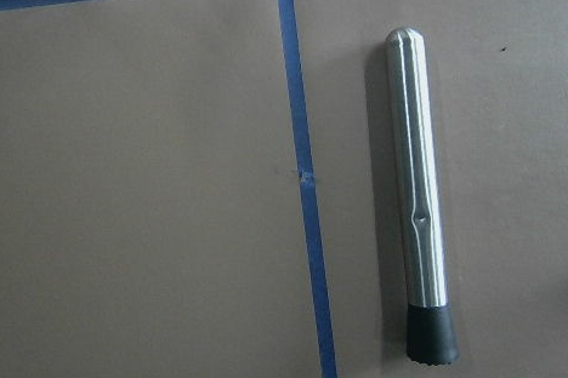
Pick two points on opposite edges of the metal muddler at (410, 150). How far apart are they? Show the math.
Physical span ~ 20.8 cm
Opposite edges: (397, 30), (433, 363)
Apparent span = sqrt((433 - 397)**2 + (363 - 30)**2) = 335 px
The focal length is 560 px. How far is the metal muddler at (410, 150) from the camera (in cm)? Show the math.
Depth = focal length * physical span / apparent span = 560 * 20.8 / 335 = 34.8 cm
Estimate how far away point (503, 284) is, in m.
0.37
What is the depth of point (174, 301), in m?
0.36
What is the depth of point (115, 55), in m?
0.36
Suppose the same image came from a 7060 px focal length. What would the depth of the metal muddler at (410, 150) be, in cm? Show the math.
Depth = focal length * physical span / apparent span = 7060 * 20.8 / 335 = 438.4 cm
